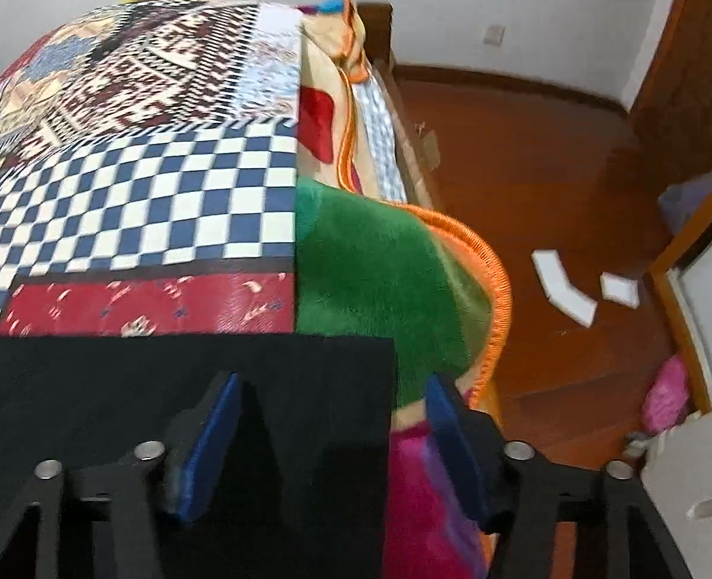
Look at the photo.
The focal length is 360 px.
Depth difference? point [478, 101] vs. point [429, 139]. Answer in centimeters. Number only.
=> 49.3
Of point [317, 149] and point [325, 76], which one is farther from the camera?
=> point [325, 76]
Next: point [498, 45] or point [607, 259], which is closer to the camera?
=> point [607, 259]
